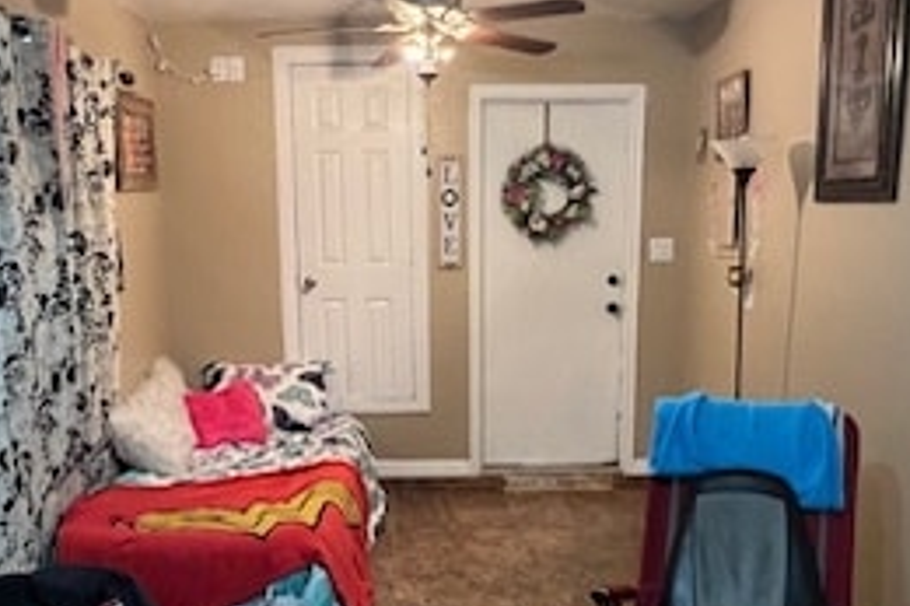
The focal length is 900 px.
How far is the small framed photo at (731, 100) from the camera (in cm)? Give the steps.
Edge pixels: (734, 71), (729, 139)
Actual size ≈ 29.3 cm
Size in the image = √((734 - 729)² + (139 - 71)²) = 68 px
Distance = focal length · actual size / size in the image = 900 · 29.3 / 68 = 387.8 cm
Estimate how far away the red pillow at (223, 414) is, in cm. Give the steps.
Edge pixels: (191, 424), (267, 407)
Actual size ≈ 33.1 cm
Size in the image = √((267 - 191)² + (424 - 407)²) = 78 px
Distance = focal length · actual size / size in the image = 900 · 33.1 / 78 = 381.9 cm
